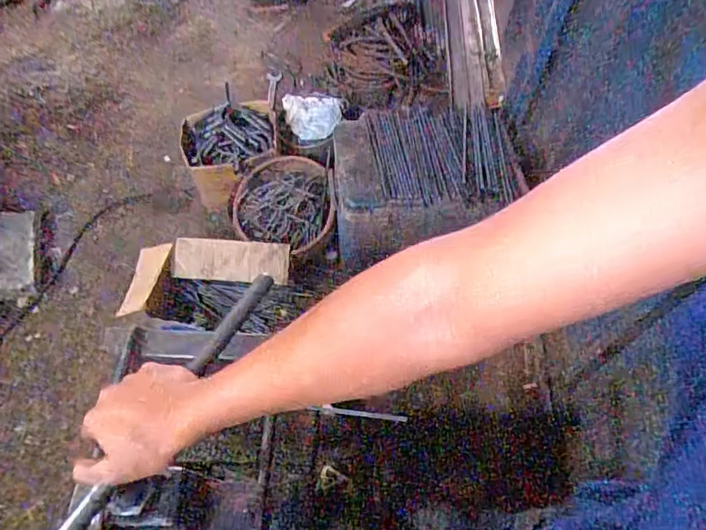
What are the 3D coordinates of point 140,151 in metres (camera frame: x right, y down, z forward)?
(-0.878, -0.469, 2.113)

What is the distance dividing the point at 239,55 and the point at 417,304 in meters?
2.419

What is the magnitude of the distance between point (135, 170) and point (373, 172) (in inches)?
44.16

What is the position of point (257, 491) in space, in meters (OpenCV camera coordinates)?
(-0.110, 0.261, 0.588)

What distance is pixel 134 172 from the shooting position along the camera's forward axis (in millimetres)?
2001

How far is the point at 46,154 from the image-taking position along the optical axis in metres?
1.873

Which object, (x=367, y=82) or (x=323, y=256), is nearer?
(x=323, y=256)

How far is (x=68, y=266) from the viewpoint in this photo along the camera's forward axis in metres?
1.664

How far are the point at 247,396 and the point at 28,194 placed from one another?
1.847 metres

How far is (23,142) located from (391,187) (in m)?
1.439

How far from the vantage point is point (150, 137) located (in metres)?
2.180

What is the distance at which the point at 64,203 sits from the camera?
6.197ft

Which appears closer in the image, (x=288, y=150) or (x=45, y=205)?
(x=288, y=150)

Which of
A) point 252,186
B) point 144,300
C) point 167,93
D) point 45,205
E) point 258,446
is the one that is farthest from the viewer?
point 167,93

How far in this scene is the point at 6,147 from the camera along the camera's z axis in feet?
6.089

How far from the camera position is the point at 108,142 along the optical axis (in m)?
2.006

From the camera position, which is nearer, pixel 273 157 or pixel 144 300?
pixel 144 300

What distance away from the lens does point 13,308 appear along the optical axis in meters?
1.541

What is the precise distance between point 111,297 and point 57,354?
0.239 metres

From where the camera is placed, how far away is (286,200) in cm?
151.7

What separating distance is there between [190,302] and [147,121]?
3.486ft

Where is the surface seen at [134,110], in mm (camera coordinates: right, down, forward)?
(-926, -653, 2162)

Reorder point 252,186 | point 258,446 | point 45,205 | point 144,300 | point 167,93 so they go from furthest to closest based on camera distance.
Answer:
point 167,93
point 45,205
point 252,186
point 144,300
point 258,446
